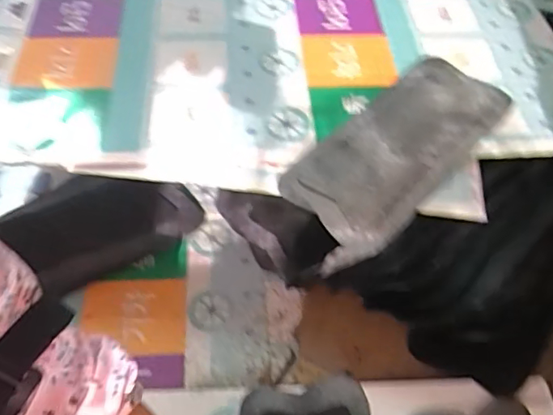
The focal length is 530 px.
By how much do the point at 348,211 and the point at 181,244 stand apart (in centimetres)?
18.2

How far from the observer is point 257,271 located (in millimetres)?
492

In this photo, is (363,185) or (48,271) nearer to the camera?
(363,185)

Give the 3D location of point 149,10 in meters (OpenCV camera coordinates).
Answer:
(-0.128, -0.198, 0.539)

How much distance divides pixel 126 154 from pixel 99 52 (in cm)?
13.0

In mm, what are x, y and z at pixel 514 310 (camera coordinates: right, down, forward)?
(173, 75, 389)

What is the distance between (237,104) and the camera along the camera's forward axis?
1.538 ft

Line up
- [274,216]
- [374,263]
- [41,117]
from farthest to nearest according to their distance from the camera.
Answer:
1. [274,216]
2. [41,117]
3. [374,263]

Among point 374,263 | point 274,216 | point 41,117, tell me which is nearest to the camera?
point 374,263

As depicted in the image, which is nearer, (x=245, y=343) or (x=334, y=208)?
(x=334, y=208)

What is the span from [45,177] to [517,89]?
1.527 ft

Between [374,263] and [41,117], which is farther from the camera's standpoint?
[41,117]

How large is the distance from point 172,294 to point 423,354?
0.716 feet

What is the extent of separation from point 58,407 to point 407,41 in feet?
1.416

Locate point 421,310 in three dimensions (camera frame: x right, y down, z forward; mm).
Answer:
(105, 74, 387)

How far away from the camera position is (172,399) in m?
0.410

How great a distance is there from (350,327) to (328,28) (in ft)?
0.955

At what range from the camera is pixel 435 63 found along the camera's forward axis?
0.496m

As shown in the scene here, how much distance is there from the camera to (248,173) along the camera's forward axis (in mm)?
432

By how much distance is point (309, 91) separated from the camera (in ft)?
1.568

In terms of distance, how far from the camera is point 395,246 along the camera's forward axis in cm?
40.1

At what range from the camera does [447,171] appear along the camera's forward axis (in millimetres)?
434

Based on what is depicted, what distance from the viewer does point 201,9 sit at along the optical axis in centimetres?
54.2
